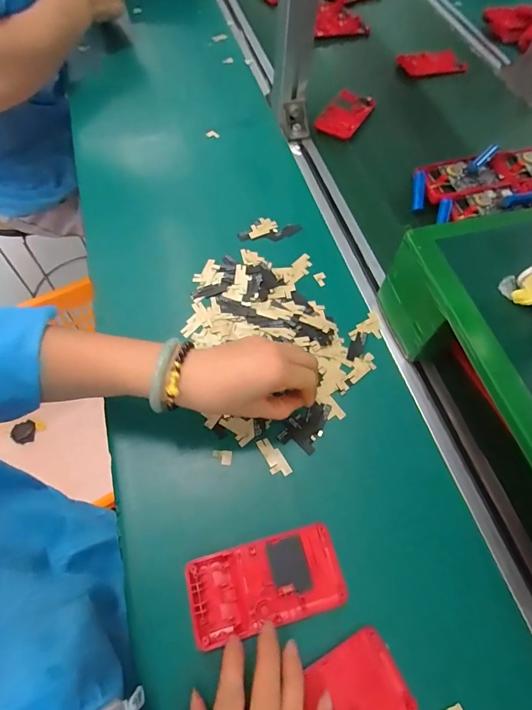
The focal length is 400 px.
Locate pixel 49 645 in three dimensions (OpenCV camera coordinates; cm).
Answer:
(-11.5, 15.4, 21.0)

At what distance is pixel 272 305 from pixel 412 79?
54.6 centimetres

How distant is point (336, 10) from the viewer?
777 mm

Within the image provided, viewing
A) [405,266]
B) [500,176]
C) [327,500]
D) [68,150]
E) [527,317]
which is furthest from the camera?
[68,150]

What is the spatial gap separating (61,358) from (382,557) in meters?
0.389

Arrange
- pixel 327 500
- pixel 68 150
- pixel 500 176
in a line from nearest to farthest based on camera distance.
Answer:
1. pixel 327 500
2. pixel 500 176
3. pixel 68 150

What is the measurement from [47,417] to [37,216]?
1.773 ft

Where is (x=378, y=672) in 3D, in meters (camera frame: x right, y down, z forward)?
(0.084, 0.238, 0.296)

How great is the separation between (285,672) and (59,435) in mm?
1002

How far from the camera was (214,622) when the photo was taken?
307 millimetres

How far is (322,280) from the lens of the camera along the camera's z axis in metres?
0.472

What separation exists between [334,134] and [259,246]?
0.805 ft

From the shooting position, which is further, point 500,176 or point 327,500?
point 500,176

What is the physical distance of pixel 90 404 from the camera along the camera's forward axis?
1102mm

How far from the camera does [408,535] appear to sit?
43.9 centimetres

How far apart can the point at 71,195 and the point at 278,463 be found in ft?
2.365

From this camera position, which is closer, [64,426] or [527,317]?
[527,317]

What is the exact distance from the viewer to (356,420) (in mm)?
464

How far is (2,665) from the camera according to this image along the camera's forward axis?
18.6 centimetres

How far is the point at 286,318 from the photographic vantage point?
1.440ft

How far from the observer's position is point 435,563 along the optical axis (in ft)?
1.386

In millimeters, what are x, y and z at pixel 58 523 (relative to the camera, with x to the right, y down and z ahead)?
(-163, 132, 310)
